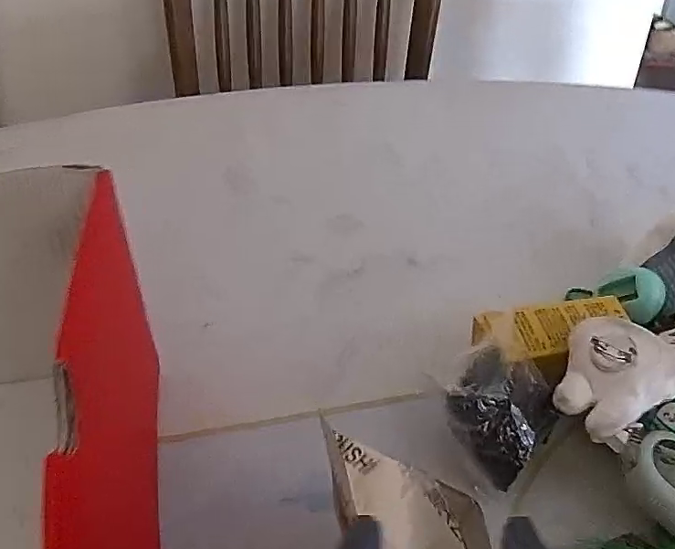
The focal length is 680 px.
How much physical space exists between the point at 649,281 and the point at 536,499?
5.02 inches

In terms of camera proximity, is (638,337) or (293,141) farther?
(293,141)

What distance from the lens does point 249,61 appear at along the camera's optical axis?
1104mm

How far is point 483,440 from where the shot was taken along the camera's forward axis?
25.5cm

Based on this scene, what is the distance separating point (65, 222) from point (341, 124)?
269 mm

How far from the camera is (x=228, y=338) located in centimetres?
32.8

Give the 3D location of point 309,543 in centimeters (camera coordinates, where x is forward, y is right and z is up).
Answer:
(24.8, -1.3, -10.2)

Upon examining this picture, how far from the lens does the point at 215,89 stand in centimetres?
111.0

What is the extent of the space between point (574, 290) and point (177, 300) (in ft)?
0.684

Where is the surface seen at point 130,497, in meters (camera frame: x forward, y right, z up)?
(0.214, -0.071, -0.072)

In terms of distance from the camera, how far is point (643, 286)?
31.2 cm

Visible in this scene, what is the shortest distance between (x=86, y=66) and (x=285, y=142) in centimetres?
80.5

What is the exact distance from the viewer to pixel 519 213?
16.10 inches

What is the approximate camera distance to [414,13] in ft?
3.543

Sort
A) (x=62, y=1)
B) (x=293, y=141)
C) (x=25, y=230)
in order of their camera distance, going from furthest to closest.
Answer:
(x=62, y=1) > (x=293, y=141) > (x=25, y=230)

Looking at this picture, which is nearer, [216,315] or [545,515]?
[545,515]

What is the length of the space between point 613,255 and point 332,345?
7.10 inches

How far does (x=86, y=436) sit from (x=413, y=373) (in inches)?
6.78

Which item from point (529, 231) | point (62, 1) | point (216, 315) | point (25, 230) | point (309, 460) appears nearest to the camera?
point (25, 230)

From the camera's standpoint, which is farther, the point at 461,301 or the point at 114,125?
the point at 114,125

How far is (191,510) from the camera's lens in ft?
0.848

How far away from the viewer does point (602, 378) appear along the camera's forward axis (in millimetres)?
249

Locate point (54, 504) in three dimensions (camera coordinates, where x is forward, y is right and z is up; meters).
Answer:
(0.142, -0.067, -0.050)
